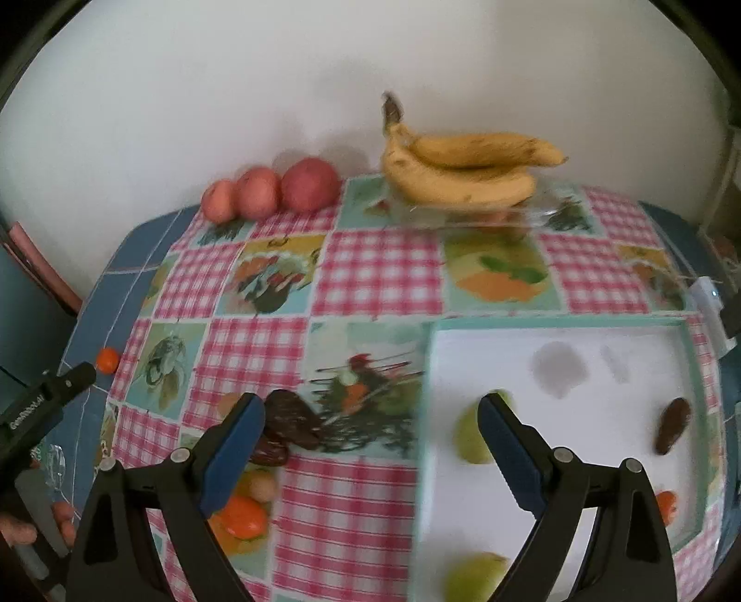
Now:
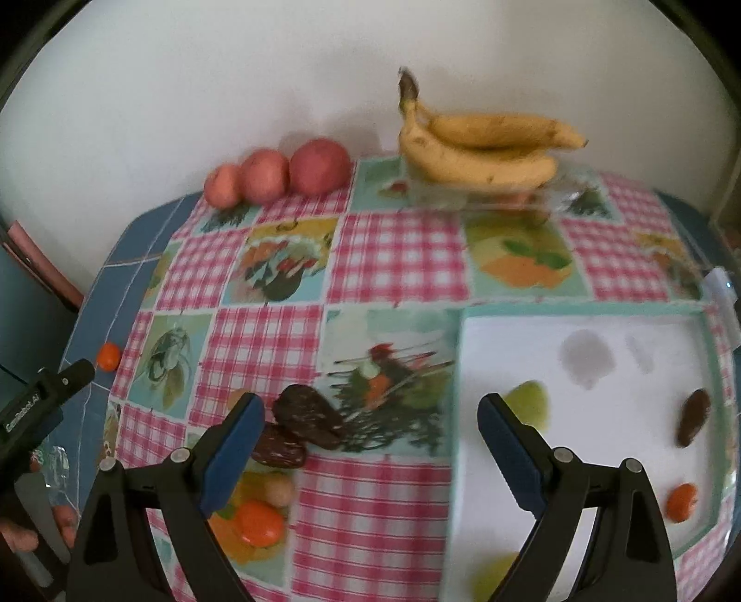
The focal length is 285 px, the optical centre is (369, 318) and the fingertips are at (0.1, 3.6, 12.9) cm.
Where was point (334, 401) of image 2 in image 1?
[315, 406]
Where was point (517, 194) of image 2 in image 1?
[495, 212]
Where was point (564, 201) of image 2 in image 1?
[542, 217]
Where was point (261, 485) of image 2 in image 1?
[246, 481]
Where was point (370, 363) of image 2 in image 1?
[349, 371]
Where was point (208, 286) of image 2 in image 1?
[203, 297]
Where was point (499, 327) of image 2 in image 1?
[471, 339]
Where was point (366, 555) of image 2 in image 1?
[342, 550]
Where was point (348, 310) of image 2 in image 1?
[331, 322]
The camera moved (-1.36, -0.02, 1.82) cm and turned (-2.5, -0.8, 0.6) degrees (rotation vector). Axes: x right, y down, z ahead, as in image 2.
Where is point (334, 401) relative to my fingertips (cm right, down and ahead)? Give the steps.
In image 1: (315, 406)
Lens distortion: too large to triangulate
Depth ≈ 20.8 cm
Right of the camera ≈ -2.6 cm
Down from the camera ≈ 6.3 cm
From the fingertips = (right, down, depth) - fingertips = (-2.6, 6.3, 20.8) - (0.1, 3.6, 12.9) = (-2.7, 2.7, 7.9) cm
Between the fingers? no
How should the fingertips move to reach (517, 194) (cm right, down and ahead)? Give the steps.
In image 1: (495, 212)
Lens distortion: too large to triangulate
Depth ≈ 22.2 cm
Right of the camera ≈ 13.9 cm
Down from the camera ≈ -11.6 cm
From the fingertips = (right, down, depth) - fingertips = (13.9, -11.6, 22.2) - (0.1, 3.6, 12.9) = (13.8, -15.2, 9.3) cm
Between the fingers? no
